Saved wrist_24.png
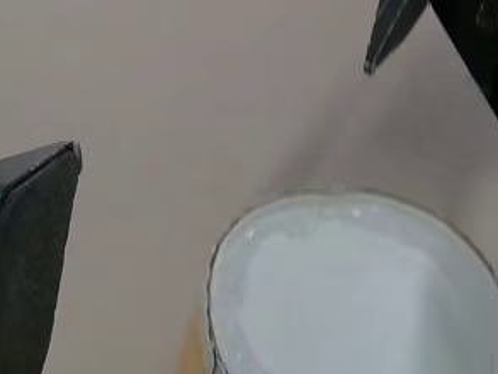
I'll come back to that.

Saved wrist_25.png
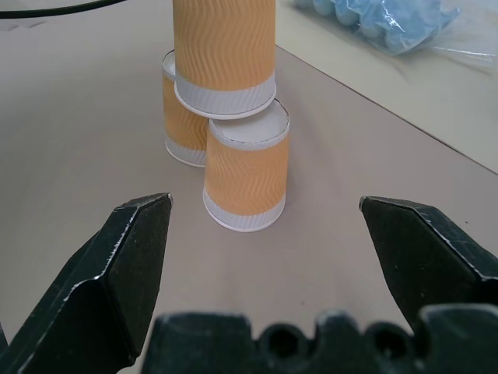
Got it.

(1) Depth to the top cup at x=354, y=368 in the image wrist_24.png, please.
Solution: Estimated at 11.1 cm.
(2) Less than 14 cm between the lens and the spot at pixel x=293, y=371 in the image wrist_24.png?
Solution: yes
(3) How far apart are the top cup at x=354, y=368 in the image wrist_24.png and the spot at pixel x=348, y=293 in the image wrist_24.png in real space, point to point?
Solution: Roughly 1.4 cm in a straight line.
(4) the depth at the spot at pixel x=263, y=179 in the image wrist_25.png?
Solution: The spot at pixel x=263, y=179 in the image wrist_25.png sits about 21.7 cm away.
